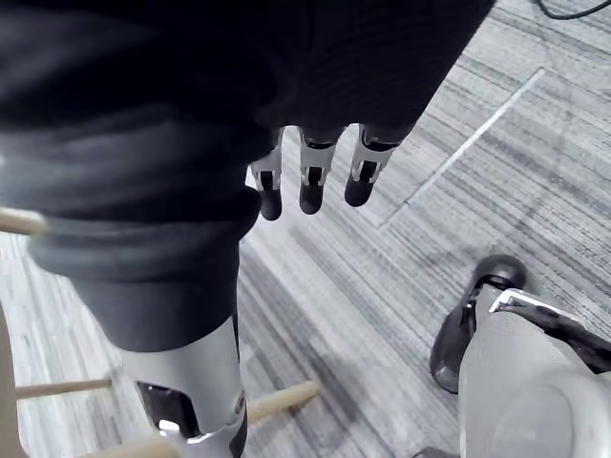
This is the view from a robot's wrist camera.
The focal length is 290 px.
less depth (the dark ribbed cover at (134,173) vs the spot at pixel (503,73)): the dark ribbed cover at (134,173)
